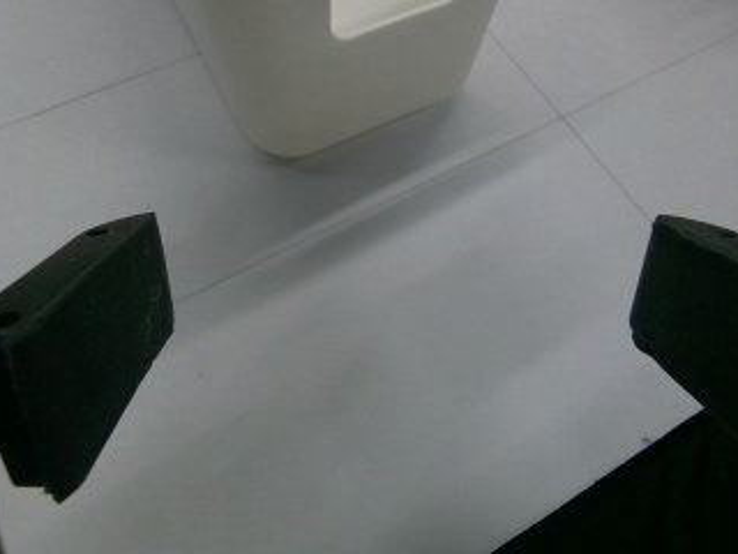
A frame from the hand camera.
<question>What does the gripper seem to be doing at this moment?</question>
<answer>Hovering open, holding nothing</answer>
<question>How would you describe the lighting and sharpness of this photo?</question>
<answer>The lighting is dim with soft shadows, and the image is slightly blurry and grainy.</answer>
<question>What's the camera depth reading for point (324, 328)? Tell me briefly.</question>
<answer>Its depth is about 156 mm.</answer>
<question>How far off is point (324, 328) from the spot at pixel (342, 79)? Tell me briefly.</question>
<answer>Best guess: 74 mm.</answer>
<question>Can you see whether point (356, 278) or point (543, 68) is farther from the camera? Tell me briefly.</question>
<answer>It would be point (543, 68).</answer>
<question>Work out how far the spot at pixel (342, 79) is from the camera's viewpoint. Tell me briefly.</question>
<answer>Close to 145 mm.</answer>
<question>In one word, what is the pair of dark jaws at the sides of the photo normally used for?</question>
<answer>Gripping</answer>
